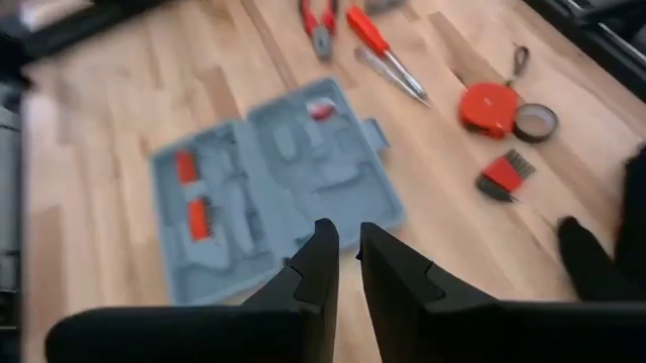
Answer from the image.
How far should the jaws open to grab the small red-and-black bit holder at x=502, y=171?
About 0.035 m

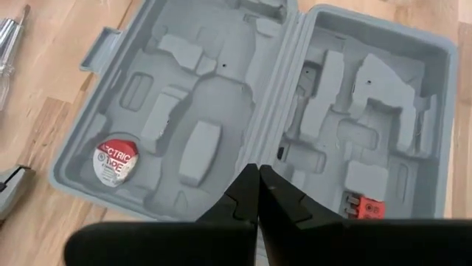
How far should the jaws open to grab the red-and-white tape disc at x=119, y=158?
About 0.032 m

